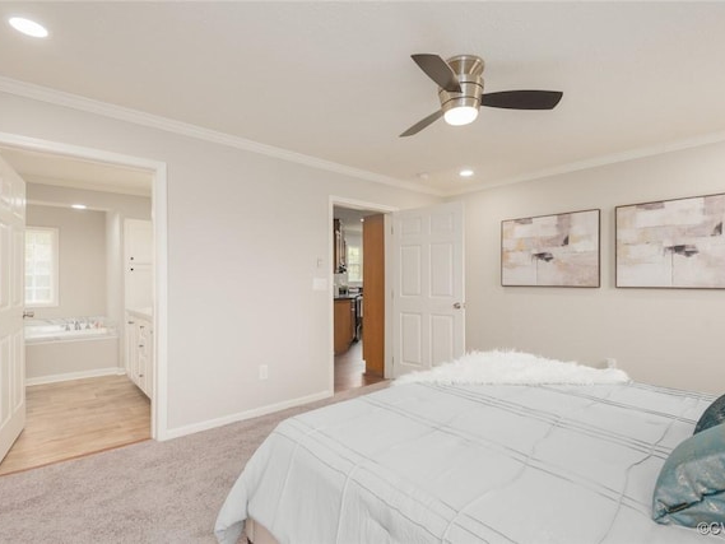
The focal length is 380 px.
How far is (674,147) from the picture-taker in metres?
3.19

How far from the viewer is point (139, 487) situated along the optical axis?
2219mm

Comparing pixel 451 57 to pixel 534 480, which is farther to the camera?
pixel 451 57

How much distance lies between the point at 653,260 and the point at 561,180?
1.17 meters

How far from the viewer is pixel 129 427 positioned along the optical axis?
3.19m

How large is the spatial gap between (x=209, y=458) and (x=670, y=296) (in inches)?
153

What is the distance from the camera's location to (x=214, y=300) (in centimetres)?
313

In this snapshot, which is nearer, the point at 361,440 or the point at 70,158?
the point at 361,440

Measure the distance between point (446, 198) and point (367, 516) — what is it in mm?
4497

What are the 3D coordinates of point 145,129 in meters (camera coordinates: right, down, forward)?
(-1.58, -1.05, 2.80)

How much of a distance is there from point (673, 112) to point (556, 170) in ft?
4.29

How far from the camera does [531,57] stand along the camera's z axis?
6.53 feet

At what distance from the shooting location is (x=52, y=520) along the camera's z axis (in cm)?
193

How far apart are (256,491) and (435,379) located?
3.51 feet

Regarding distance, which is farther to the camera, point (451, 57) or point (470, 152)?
point (470, 152)

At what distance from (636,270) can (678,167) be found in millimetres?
932

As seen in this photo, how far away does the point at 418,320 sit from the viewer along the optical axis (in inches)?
166

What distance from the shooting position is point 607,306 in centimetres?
357

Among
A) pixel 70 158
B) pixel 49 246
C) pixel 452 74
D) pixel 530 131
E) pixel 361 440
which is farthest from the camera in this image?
pixel 49 246

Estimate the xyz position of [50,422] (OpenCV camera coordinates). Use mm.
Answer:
(-2689, 1296, 3317)

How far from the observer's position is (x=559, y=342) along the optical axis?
12.8ft

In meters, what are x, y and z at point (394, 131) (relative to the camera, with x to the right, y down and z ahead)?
(0.26, -1.12, 3.03)

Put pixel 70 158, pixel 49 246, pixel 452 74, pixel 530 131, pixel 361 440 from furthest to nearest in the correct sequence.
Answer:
pixel 49 246 → pixel 530 131 → pixel 70 158 → pixel 452 74 → pixel 361 440
